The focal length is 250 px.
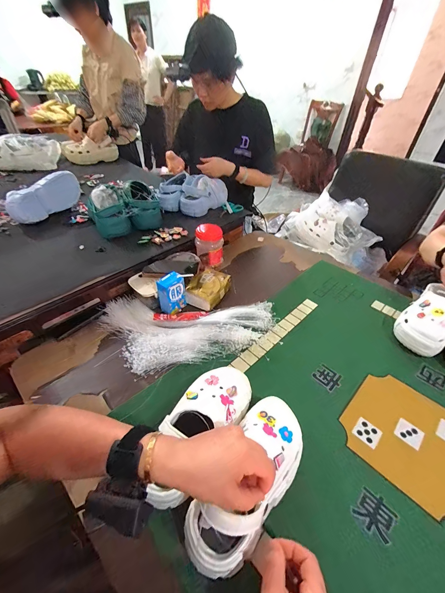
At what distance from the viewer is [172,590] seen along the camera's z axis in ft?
1.104

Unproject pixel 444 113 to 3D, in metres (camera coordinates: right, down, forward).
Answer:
(1.517, -1.254, 1.741)

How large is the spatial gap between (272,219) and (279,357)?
144.1cm

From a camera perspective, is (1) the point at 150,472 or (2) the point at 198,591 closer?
(1) the point at 150,472

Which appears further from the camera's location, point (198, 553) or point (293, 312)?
point (293, 312)

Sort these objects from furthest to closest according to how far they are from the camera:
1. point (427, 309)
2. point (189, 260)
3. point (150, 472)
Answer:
point (189, 260)
point (427, 309)
point (150, 472)

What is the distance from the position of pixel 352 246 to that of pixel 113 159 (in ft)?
4.586

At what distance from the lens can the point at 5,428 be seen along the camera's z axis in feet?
0.962

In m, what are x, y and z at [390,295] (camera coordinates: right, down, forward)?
(0.527, -0.004, 0.800)

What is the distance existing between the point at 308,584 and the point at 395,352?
533 mm

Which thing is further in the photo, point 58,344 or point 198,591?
point 58,344

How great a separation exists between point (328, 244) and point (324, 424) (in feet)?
2.563

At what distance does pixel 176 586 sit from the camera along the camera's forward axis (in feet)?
1.112

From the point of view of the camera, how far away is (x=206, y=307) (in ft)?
2.373

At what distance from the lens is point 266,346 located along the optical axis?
63.9 cm

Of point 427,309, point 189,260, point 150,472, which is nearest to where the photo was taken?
point 150,472

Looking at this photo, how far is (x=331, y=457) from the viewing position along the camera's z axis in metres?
0.475

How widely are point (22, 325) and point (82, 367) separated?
173 millimetres

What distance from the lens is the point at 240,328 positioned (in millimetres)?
651

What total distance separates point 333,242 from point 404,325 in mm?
531

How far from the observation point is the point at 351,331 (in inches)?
27.19

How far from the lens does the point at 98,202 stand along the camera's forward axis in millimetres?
825

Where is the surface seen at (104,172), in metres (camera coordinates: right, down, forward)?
(-0.670, -0.706, 1.446)
